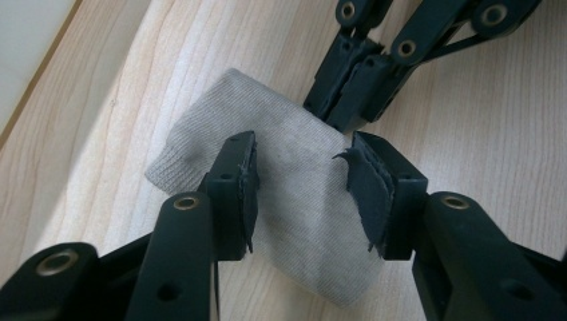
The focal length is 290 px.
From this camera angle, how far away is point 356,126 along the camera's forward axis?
0.361 feet

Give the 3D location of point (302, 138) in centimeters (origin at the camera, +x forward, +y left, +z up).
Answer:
(9.6, -0.7, 0.7)

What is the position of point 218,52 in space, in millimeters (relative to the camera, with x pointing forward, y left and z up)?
(151, 33, 56)

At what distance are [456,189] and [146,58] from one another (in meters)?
0.164

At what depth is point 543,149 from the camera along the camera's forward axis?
4.97 inches

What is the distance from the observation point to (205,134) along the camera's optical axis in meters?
0.099

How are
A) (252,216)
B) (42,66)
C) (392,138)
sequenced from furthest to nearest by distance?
(42,66) > (392,138) > (252,216)

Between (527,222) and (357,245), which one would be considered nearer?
(357,245)

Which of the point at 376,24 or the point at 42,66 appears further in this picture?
the point at 42,66

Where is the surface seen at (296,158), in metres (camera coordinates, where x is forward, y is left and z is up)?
(0.095, -0.005, 0.000)

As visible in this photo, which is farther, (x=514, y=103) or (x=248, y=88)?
(x=514, y=103)

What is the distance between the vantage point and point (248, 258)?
121 mm

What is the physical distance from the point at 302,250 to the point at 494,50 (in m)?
0.137

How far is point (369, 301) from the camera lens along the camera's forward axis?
0.114 meters

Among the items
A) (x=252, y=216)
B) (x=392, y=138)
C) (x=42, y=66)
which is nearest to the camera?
(x=252, y=216)

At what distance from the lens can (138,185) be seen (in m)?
0.134

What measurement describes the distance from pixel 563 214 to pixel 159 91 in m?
0.189

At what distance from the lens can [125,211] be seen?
0.428 ft

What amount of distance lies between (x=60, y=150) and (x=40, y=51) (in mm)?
56

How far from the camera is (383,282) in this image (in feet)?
0.379

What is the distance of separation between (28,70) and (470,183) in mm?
218

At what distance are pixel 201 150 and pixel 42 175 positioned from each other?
9.7 cm

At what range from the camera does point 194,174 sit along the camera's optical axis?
9.9cm
